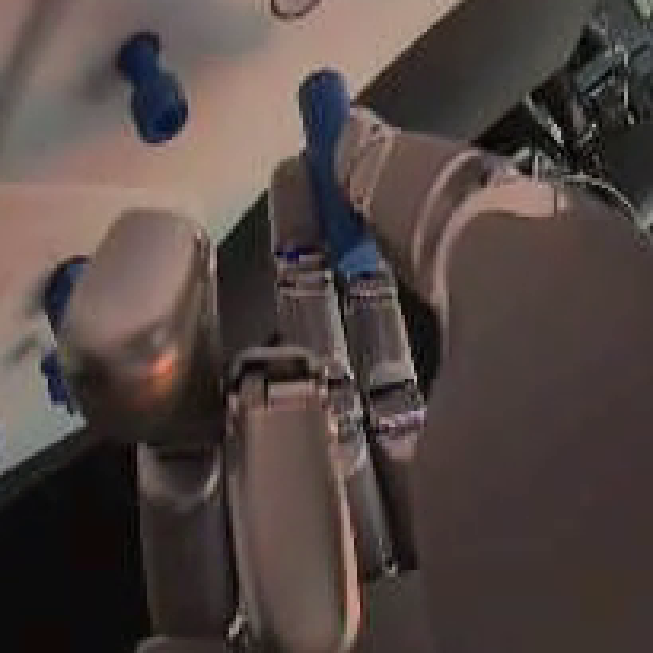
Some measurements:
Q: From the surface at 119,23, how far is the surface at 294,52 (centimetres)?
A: approx 7.2 centimetres
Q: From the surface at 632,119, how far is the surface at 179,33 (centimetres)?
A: approx 155.6 centimetres
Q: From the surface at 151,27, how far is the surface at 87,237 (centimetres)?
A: approx 7.8 centimetres
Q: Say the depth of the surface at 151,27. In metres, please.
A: Approximately 0.098 metres.
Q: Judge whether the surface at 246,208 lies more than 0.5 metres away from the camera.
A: no
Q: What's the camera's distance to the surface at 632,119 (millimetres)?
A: Approximately 1130 millimetres.
